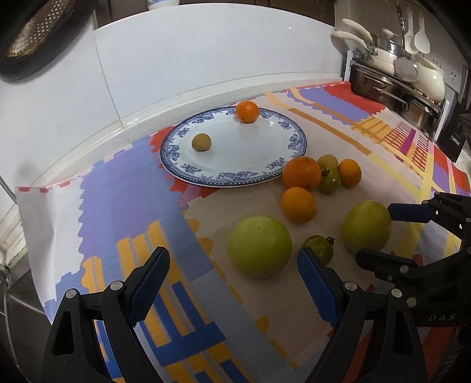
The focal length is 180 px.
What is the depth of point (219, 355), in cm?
10.0
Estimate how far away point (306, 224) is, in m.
0.167
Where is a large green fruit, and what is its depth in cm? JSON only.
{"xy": [259, 247], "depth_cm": 11.8}
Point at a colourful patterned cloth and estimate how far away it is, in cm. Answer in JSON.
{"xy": [215, 325], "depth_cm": 11.7}
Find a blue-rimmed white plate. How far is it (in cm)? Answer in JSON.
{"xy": [244, 154], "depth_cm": 24.2}
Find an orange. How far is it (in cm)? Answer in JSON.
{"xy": [298, 205], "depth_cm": 15.2}
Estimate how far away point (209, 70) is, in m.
0.287
